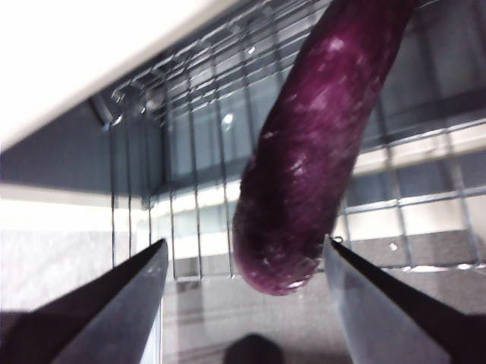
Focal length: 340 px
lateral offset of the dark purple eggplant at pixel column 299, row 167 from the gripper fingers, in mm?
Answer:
I'd say 18 mm to the right.
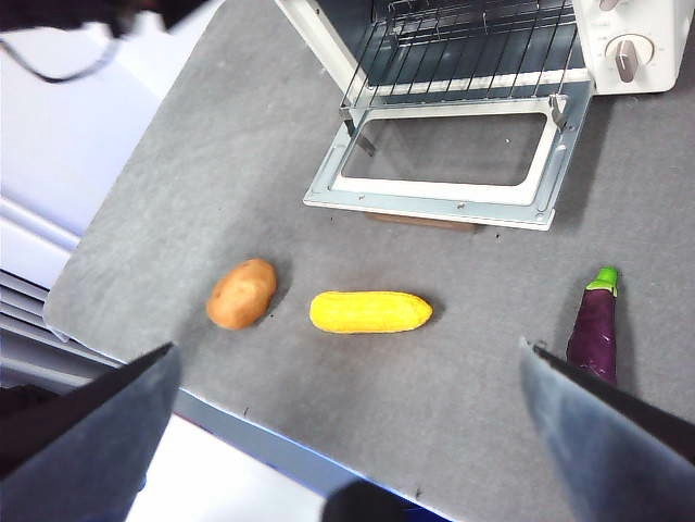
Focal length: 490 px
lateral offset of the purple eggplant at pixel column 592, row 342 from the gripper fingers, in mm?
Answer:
I'd say 177 mm to the right.
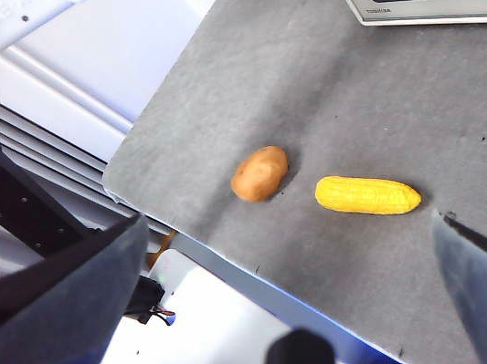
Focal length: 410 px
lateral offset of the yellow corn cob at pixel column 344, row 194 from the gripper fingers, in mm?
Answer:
I'd say 59 mm to the right.
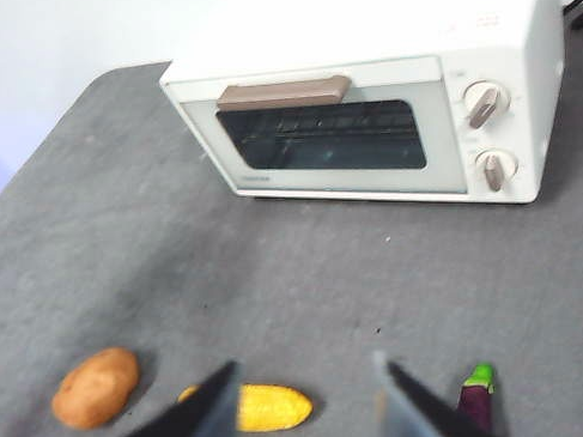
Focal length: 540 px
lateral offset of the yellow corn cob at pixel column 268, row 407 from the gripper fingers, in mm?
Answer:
I'd say 39 mm to the left.
